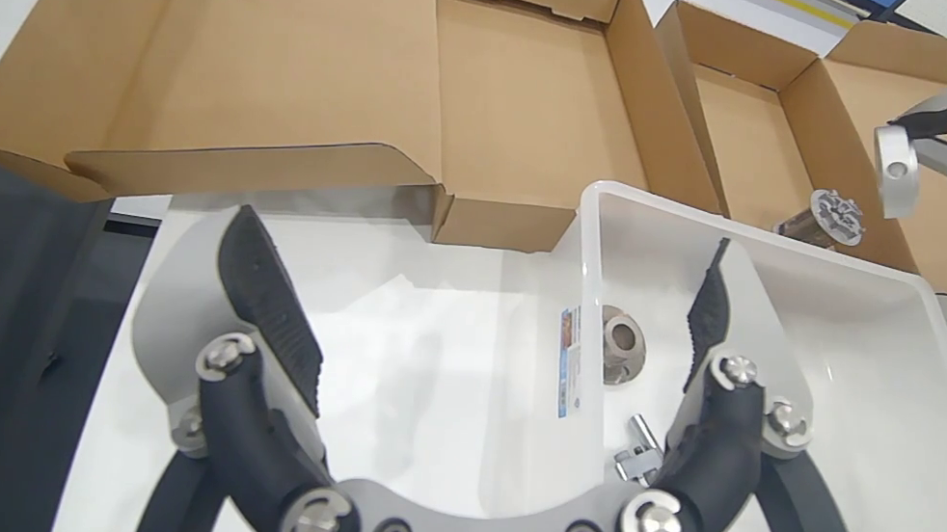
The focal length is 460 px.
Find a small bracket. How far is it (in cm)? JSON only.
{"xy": [640, 445], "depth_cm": 30.8}
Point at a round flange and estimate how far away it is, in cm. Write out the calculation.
Pixel: (625, 343)
Endpoints: (624, 312), (624, 384)
Apparent span = 384 - 312 = 72 px
Actual span ≈ 5.0 cm
Distance = focal length · actual span / apparent span = 460 · 5.0 / 72 = 31.9 cm
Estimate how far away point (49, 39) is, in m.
0.271
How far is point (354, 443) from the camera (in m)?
0.268
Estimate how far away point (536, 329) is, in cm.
33.1
